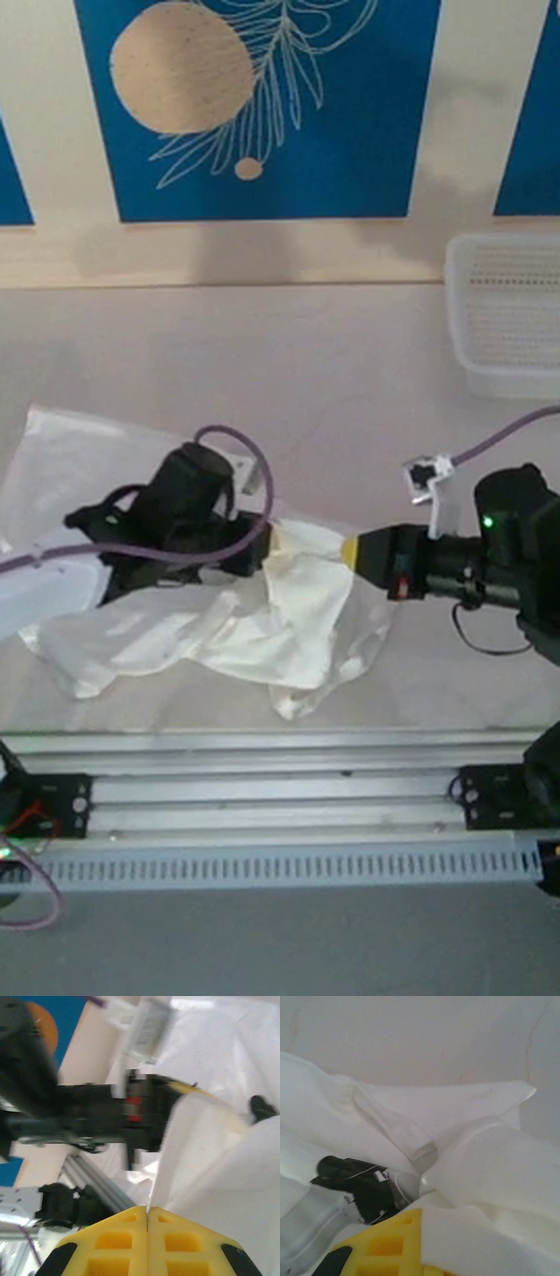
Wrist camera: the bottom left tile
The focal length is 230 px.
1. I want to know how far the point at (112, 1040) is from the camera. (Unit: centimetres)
Its depth is about 75.7 centimetres.
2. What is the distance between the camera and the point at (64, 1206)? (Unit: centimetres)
Estimated at 44.7 centimetres.
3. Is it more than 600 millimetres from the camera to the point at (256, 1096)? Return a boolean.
false
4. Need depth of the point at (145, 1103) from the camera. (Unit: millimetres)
It's about 180 millimetres away.
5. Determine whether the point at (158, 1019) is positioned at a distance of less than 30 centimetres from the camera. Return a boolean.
true
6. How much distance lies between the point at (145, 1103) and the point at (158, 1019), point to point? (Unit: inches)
About 2.4 inches apart.
